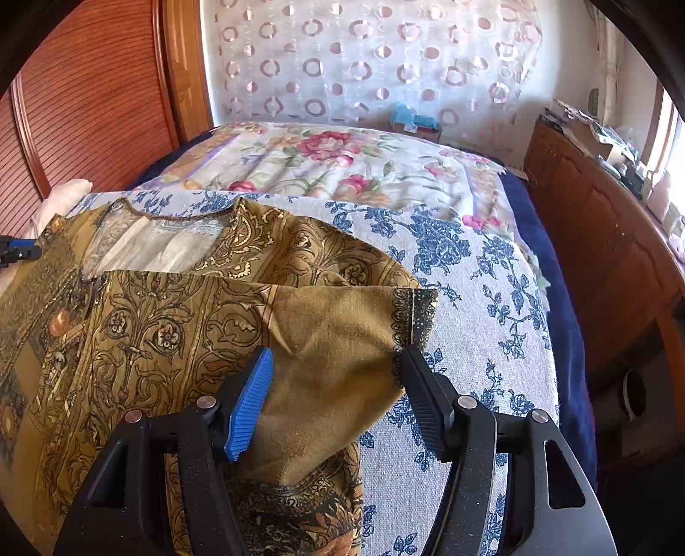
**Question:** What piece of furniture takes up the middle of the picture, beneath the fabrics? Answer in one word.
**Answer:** Bed

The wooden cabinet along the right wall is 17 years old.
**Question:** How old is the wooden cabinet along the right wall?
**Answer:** The wooden cabinet is 17 years old.

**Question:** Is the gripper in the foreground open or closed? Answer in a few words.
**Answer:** It is open

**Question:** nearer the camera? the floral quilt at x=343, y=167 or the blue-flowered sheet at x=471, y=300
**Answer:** blue-flowered sheet

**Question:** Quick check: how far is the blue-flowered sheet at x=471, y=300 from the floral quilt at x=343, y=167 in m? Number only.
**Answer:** 0.758

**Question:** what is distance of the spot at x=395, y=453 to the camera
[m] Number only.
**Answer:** 0.095

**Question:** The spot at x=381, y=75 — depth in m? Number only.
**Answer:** 1.310

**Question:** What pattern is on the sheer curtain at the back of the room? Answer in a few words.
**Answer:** Circles and rings

